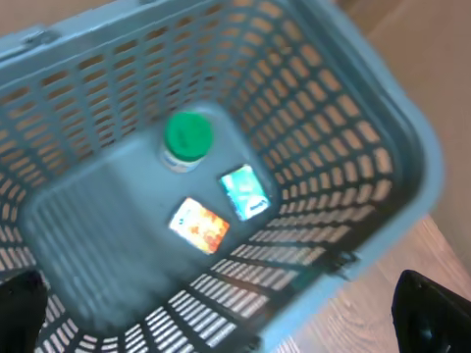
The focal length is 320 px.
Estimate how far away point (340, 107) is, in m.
0.35
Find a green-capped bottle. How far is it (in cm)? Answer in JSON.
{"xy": [186, 137], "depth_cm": 42.8}
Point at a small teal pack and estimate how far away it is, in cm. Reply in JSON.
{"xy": [243, 191], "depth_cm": 48.6}
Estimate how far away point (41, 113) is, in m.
0.31
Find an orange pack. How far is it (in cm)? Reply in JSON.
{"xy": [199, 225], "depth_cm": 46.0}
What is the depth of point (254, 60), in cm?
40.6
